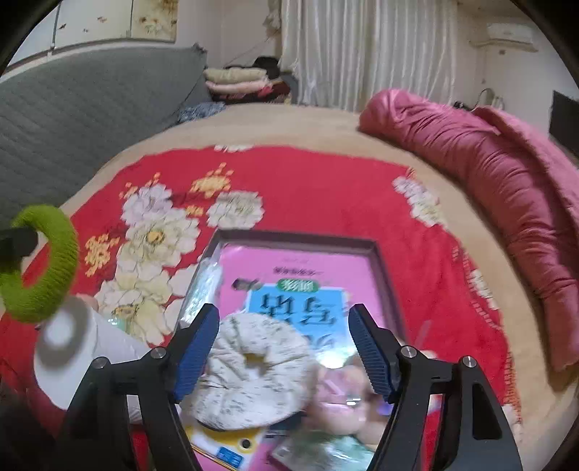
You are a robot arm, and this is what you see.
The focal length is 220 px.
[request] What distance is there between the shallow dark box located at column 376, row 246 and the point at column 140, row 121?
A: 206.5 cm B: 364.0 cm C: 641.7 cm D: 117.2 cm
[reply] D
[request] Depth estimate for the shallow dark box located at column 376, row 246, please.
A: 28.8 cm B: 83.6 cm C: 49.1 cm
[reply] A
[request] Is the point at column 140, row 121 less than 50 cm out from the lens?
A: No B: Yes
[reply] A
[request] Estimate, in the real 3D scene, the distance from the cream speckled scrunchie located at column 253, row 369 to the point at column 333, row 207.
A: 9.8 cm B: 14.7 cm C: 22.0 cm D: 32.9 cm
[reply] D
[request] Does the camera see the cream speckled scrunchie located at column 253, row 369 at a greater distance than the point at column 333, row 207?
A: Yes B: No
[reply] B
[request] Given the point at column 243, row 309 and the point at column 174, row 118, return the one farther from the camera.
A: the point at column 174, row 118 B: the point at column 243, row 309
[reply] A
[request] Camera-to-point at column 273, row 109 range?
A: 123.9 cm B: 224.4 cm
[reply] A
